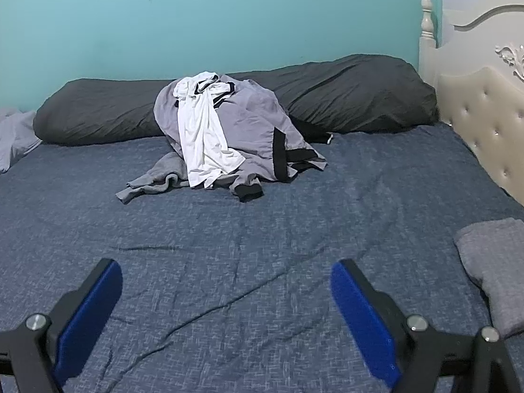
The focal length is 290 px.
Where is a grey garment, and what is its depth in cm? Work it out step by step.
Location: (169, 171)
Edges: (127, 183), (185, 167)
Size in pixels = √((185 − 127)² + (183 − 167)²) = 60 px
True size ≈ 18.2 cm
Depth = focal length × true size ÷ size in pixels = 290 × 18.2 ÷ 60 = 88.0 cm
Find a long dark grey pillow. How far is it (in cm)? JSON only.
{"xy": [356, 92], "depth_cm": 90.7}
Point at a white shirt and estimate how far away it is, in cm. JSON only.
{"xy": [209, 158], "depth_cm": 84.7}
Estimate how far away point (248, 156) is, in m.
0.828
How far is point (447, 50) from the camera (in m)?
0.747
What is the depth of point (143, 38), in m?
1.140
